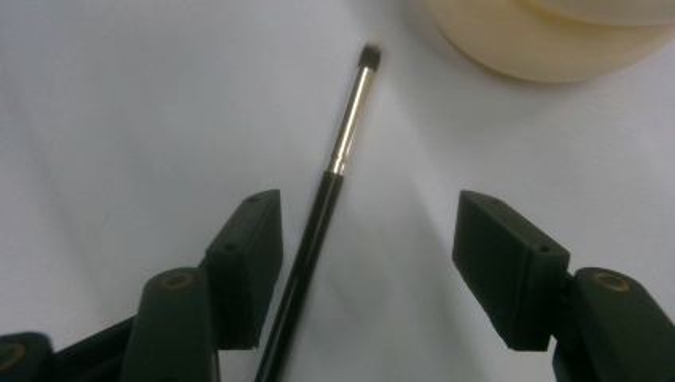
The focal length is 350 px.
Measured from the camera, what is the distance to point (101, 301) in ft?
0.392

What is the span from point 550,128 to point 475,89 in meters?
0.032

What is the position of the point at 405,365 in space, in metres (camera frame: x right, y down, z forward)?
(0.024, 0.060, 0.119)

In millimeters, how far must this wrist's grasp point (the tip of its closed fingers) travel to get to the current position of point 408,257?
27

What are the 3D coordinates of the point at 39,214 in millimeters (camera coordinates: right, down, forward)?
(-106, 8, 123)

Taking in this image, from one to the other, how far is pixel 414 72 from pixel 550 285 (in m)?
0.092

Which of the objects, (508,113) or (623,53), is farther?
(508,113)

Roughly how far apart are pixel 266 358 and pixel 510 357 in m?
0.085

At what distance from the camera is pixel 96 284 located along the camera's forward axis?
12.0 cm

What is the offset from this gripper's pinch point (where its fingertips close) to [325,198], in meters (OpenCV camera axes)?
(-0.013, -0.004, 0.012)

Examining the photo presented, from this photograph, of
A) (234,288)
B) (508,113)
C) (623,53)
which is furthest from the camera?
(508,113)

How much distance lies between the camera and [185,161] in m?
0.127

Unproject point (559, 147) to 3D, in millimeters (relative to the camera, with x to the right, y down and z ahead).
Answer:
(85, -17, 131)

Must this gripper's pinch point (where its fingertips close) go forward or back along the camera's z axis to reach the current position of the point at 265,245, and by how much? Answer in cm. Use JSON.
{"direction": "back", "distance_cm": 3.3}

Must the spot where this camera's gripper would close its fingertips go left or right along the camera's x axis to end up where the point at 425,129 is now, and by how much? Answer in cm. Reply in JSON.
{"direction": "right", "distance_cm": 2.5}

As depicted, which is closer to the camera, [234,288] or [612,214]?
[234,288]

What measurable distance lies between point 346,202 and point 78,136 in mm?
102

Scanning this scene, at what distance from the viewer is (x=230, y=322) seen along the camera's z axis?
0.068 m

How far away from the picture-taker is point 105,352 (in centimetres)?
6.0

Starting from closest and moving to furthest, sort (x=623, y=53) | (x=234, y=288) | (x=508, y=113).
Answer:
(x=234, y=288), (x=623, y=53), (x=508, y=113)

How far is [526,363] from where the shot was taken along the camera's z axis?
117 millimetres

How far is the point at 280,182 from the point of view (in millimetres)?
126

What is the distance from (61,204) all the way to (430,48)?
149mm

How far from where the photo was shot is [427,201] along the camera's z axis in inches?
4.99

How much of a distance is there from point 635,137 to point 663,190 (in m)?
0.022

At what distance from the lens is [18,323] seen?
118 mm
